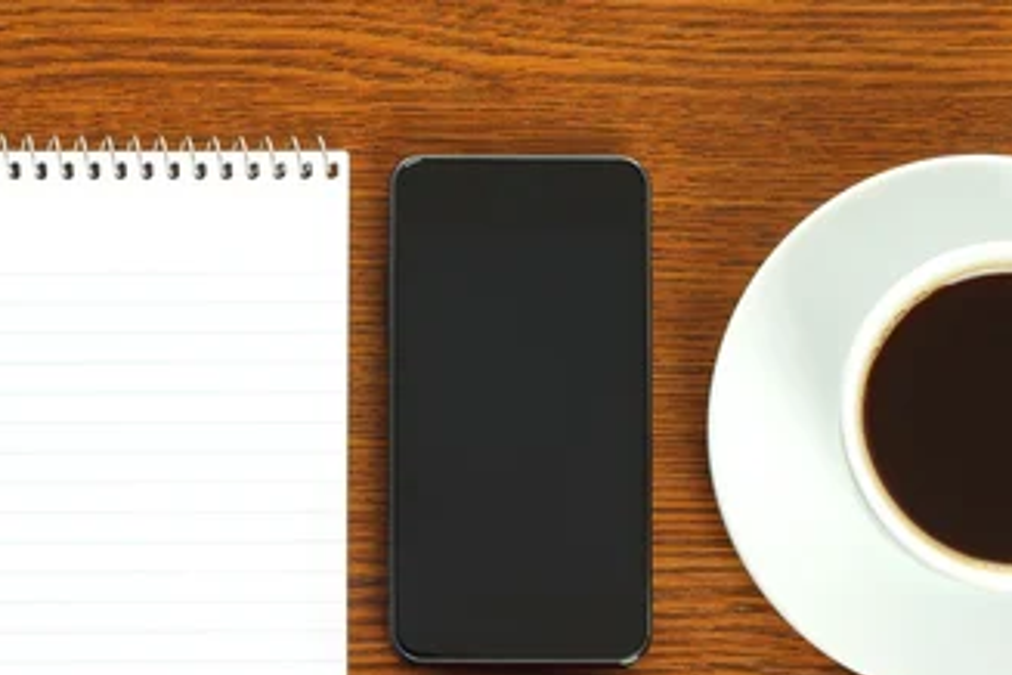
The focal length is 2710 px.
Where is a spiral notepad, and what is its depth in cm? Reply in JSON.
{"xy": [131, 469], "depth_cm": 63.4}
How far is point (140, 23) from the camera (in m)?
0.639
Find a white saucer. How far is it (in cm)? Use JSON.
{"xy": [821, 490], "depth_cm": 60.9}
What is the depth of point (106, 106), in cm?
63.9
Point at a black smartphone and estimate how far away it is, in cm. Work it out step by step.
Pixel: (521, 410)
Endpoints: (515, 162), (521, 657)
Span in the image = sqrt((521 - 515)**2 + (657 - 162)**2) = 495 px
Real span ~ 11.5 cm
Distance from the camera = focal length * real span / span in the image = 2710 * 11.5 / 495 = 63.0 cm
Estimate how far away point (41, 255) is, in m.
0.634
